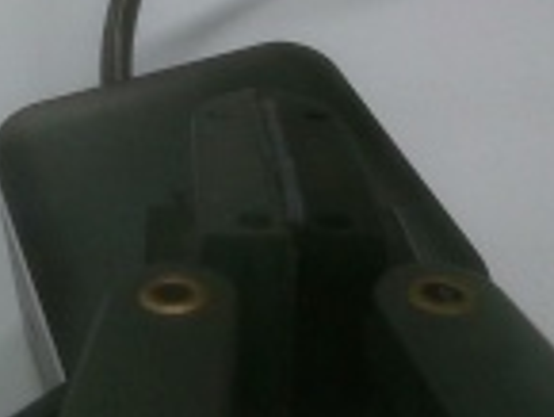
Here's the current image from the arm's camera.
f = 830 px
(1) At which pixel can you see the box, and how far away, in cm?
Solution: [89, 181], 12.0 cm
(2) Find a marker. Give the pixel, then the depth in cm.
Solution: no marker visible
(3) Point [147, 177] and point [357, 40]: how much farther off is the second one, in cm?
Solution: 12.2 cm
